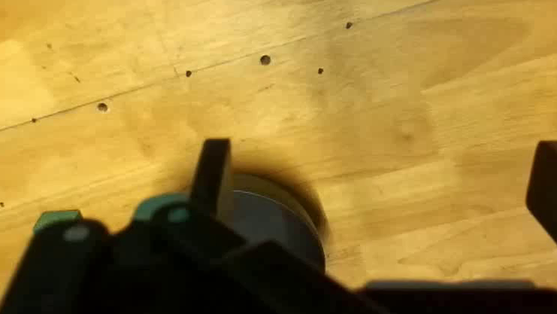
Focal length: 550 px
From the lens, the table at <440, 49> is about 42.9 cm away.
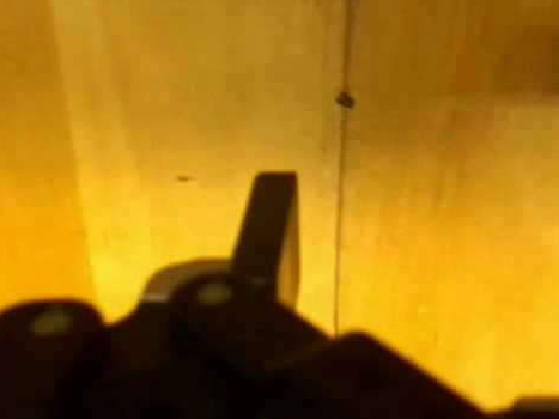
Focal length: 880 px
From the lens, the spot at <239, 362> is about 10.1 cm away.
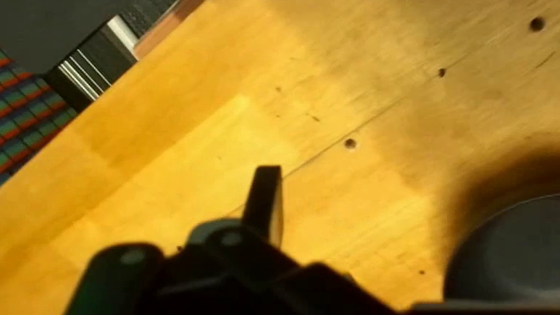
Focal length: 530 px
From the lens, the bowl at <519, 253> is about 43.1 cm away.
